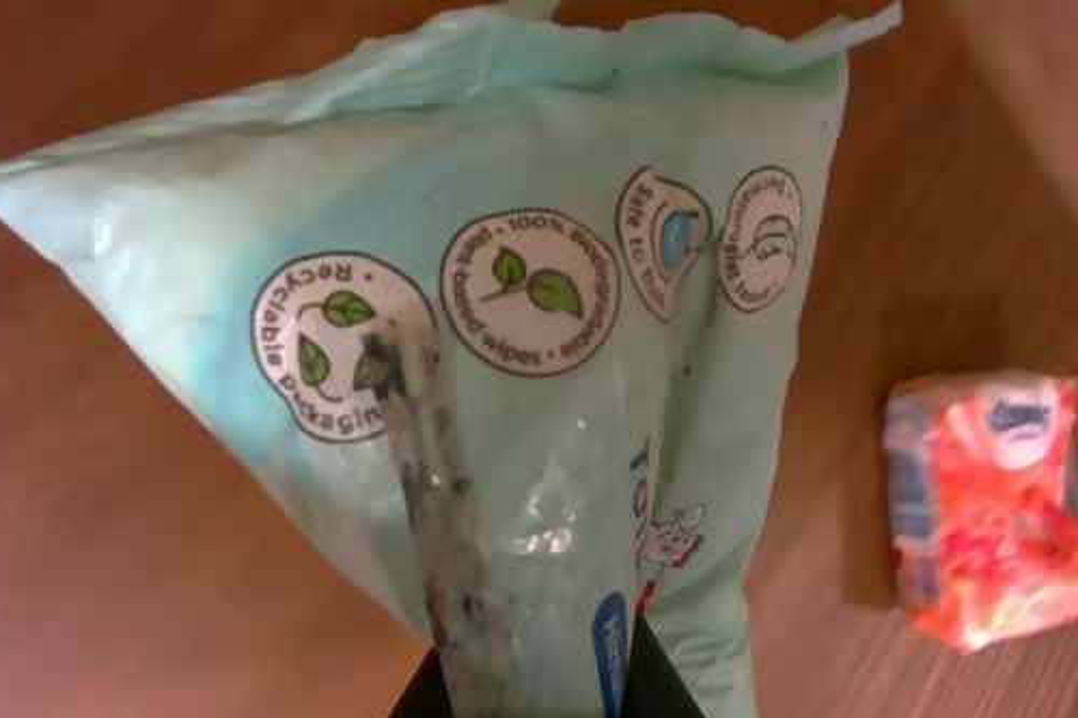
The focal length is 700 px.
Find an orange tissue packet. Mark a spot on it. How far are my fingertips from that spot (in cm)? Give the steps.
Where the fingertips would meet: at (552, 643), depth ≈ 9.5 cm
Orange tissue packet: at (992, 507), depth ≈ 18.6 cm
Ahead = object depth − fingertip depth = 18.6 − 9.5 = 9.1 cm
Right of the fingertips ≈ 11.8 cm
Down from the fingertips ≈ -0.2 cm
Total distance = √(ahead² + right² + down²) = √(9.1² + 11.8² + (-0.2)²) = 14.9 cm
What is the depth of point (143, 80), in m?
0.13
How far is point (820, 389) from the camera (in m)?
0.20
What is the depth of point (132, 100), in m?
0.13
